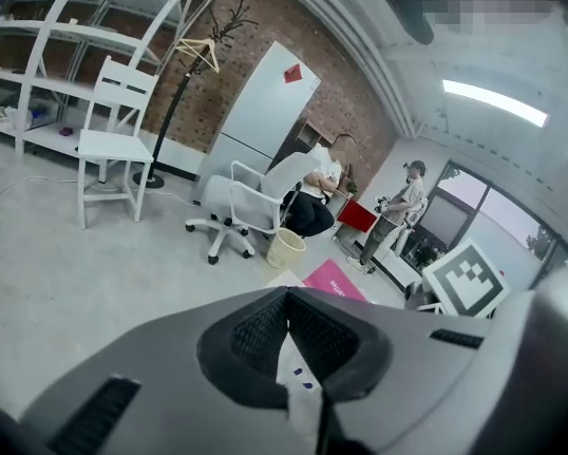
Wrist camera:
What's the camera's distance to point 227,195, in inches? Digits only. 34.1
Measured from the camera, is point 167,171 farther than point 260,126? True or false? true
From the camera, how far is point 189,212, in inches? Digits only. 47.2
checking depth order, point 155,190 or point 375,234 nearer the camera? point 155,190
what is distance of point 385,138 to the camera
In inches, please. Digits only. 101.7
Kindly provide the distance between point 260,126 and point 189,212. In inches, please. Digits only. 35.9
